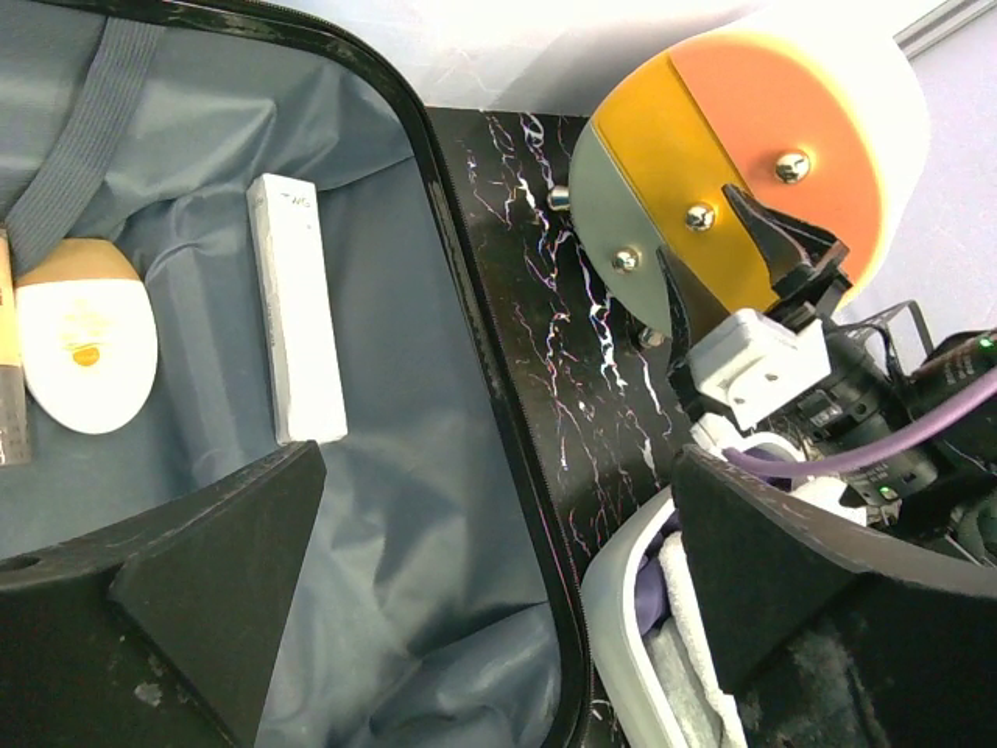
**distance gripper fingertips→the small metal knob located at (795, 164)?**
0.351m

**Does the beige tube located at (16, 448) lie closer than 0.5m to the tips of the claw? Answer yes or no.**
yes

